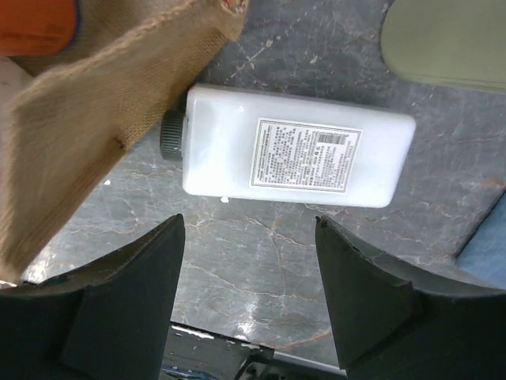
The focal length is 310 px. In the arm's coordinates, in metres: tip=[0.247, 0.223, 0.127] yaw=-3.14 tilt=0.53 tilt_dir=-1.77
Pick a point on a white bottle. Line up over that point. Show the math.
White bottle: pixel (254, 146)
Spot straight below the gripper: (237, 178)
Gap right in the picture ≈ 0.011 m
Gap up in the picture ≈ 0.023 m
Picture right, in the arm's axes = (cos(yaw), sin(yaw)) = (cos(-3.14), sin(-3.14)) = (-1.000, -0.002)
Picture up, in the arm's axes = (-sin(yaw), cos(yaw)) = (0.002, -1.000)
Move = gap right × picture right + gap up × picture up = 0.011 × (-1.000, -0.002) + 0.023 × (0.002, -1.000) = (-0.011, -0.023) m
New position = tip + move = (0.247, 0.223) + (-0.011, -0.023) = (0.236, 0.200) m
Distance to move = √((-0.011)² + (-0.023)²) = 0.025 m
Lined up before the move (within 0.02 m)? 0.025 ≥ 0.02, so no
